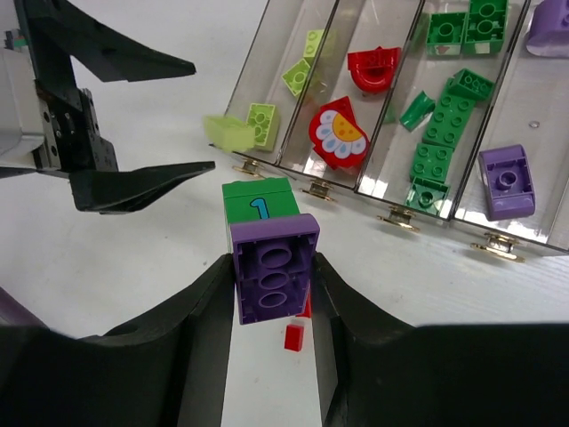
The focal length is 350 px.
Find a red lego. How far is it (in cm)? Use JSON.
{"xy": [295, 333], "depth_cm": 35.7}
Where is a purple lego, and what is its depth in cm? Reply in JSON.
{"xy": [504, 168], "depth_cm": 29.8}
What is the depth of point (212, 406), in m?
0.097
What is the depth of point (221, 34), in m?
0.459
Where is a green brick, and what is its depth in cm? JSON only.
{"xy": [428, 195], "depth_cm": 32.0}
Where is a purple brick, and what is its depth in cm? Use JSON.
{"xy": [548, 39], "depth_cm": 28.9}
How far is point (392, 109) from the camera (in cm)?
33.5
